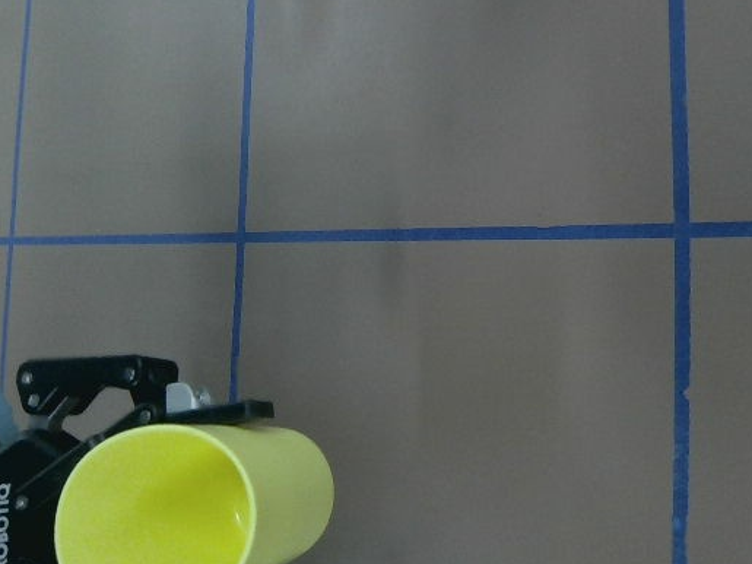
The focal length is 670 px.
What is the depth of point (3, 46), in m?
0.88
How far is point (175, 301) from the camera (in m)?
0.68
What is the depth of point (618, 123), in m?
0.46
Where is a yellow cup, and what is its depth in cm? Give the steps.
Position in the image: (171, 507)
Edges: (59, 507), (330, 507)
Size in the image = 330 - 59 = 271 px
Actual size ~ 10.7 cm
Distance = focal length * actual size / size in the image = 670 * 10.7 / 271 = 26.5 cm
